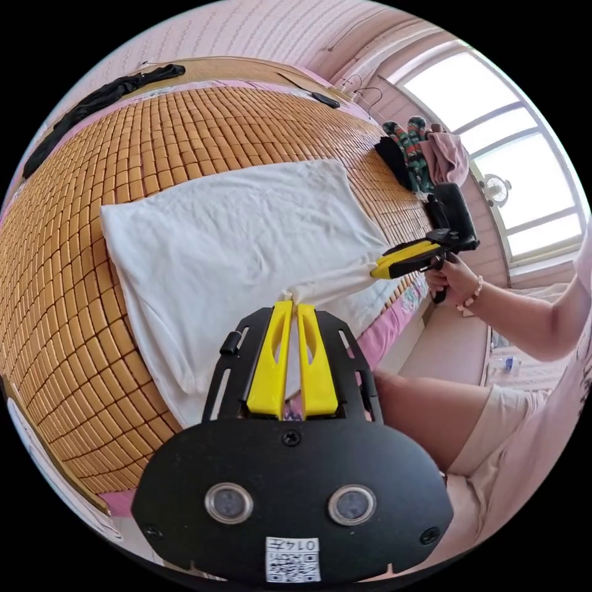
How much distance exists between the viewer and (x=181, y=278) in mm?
197

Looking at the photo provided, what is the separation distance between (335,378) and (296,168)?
0.417 metres

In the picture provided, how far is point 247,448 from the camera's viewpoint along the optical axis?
4.2 centimetres

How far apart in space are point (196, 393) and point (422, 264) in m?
0.330

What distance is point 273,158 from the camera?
302 millimetres

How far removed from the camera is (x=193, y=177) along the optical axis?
22.1cm

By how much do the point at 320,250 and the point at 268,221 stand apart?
0.350 ft

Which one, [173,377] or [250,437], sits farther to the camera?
[173,377]

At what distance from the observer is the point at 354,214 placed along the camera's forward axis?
0.373m

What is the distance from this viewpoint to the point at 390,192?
503 mm

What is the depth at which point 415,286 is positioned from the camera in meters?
0.465

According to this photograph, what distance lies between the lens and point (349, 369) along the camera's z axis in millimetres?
75

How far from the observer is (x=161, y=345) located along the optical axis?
6.77 inches

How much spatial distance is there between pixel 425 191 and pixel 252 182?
0.832 meters

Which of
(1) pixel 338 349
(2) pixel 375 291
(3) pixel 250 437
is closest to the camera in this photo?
(3) pixel 250 437

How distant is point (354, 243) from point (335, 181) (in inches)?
6.84

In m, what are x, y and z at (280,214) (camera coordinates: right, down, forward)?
(-0.030, -0.154, 0.283)

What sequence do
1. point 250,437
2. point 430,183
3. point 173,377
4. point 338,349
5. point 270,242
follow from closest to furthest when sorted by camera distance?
point 250,437 < point 338,349 < point 173,377 < point 270,242 < point 430,183

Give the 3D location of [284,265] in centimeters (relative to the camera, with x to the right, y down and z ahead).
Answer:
(-2.0, -5.8, 27.0)

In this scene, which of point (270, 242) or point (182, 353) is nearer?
point (182, 353)

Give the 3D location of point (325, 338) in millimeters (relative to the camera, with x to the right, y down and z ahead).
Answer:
(15, 20, 91)

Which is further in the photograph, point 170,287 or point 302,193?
point 302,193

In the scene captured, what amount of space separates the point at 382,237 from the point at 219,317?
0.424 meters
